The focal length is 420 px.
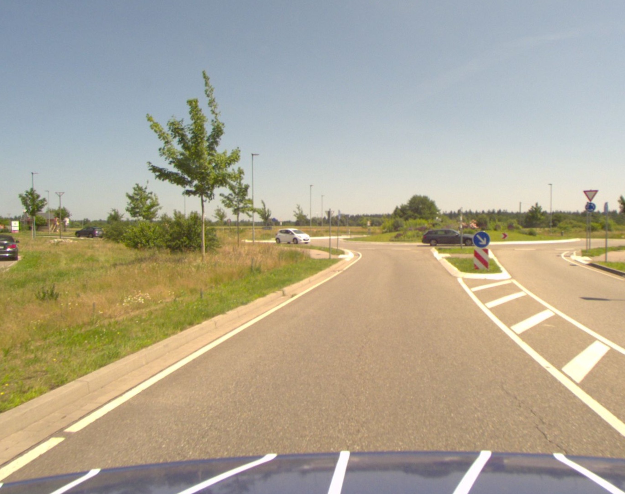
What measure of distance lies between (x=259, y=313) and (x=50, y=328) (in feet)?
12.7

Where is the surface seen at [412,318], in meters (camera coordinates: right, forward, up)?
(2.03, 8.23, -1.42)

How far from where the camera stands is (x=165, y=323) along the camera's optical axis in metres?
7.56

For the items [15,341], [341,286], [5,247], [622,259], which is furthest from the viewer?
[5,247]

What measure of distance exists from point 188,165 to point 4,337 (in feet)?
32.3

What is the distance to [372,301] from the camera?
34.4 feet

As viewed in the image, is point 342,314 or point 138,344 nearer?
point 138,344

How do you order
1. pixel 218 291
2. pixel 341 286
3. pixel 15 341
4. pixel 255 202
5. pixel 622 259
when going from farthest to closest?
pixel 255 202 → pixel 622 259 → pixel 341 286 → pixel 218 291 → pixel 15 341

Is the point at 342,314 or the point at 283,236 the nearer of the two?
the point at 342,314

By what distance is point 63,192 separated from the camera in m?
43.8

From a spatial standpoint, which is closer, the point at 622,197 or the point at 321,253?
the point at 321,253

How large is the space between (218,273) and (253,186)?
24.1 metres

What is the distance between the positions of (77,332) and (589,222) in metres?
87.4

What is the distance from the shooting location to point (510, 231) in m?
42.9

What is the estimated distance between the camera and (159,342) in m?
6.41

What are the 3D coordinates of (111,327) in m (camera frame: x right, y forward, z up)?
(-3.44, 7.54, -1.39)

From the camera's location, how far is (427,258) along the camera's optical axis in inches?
930

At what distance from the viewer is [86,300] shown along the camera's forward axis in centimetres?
912

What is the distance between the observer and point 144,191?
41900 mm

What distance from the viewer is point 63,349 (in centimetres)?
616

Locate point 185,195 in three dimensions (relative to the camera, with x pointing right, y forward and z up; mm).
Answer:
(-4969, 16969, 2054)

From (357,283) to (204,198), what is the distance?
6.81 meters

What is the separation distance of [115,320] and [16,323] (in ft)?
4.76
